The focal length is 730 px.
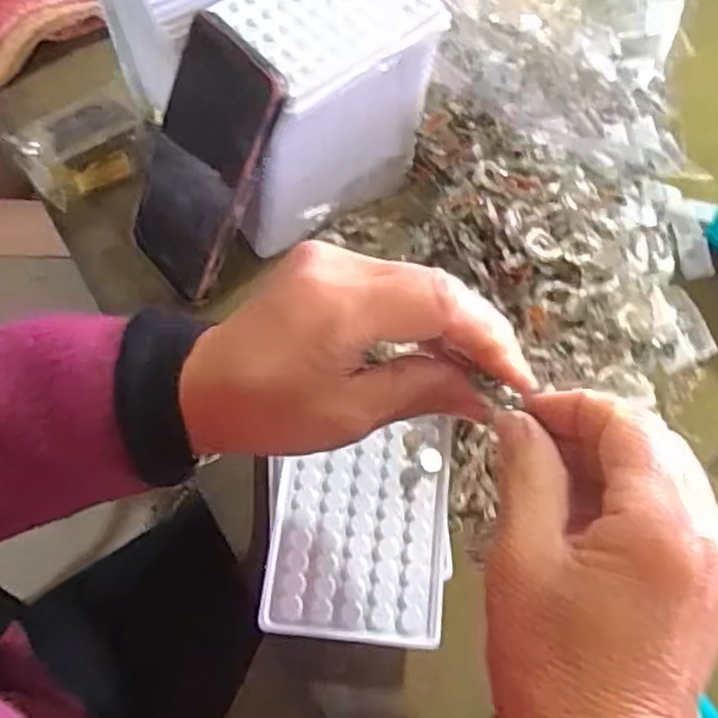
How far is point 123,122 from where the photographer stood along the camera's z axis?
51.0 cm

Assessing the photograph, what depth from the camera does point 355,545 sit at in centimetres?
40.0

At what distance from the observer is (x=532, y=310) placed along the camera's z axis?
1.373 feet

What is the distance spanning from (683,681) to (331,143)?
353mm

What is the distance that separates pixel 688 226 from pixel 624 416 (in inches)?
13.06

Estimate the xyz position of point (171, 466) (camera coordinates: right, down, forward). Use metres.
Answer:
(-0.075, 0.044, 0.302)

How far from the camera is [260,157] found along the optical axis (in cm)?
41.6

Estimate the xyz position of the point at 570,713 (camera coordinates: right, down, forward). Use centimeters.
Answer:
(5.9, 9.8, 20.0)

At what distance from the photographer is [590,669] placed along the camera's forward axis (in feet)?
0.658

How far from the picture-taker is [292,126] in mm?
415

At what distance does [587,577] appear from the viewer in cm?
20.9

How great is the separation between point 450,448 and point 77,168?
0.319m

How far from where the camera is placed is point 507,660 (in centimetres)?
21.7

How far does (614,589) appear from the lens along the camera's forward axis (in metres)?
0.203

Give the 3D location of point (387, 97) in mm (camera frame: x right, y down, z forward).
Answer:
(20, -162, 454)
